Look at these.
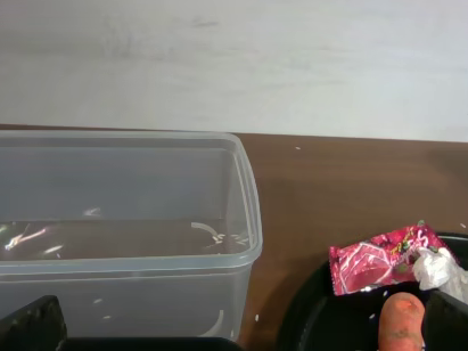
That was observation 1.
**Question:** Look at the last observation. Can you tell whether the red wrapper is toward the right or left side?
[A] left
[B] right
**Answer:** B

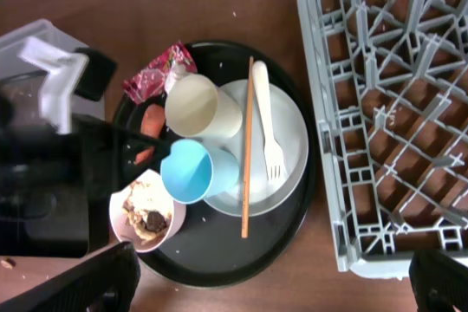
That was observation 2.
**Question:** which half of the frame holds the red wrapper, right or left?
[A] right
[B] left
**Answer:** B

